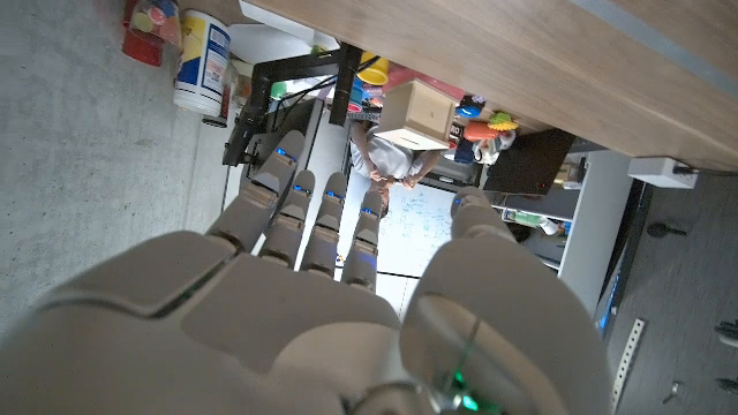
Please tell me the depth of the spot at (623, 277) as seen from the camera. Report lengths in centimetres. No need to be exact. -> 167 centimetres.
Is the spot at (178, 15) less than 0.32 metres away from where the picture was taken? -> no
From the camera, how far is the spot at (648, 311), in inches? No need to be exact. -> 60 inches, roughly.
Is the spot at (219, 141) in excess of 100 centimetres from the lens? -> yes
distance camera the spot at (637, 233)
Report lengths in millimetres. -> 1651 millimetres.
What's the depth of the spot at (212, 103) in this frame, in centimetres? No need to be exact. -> I'd estimate 68 centimetres.
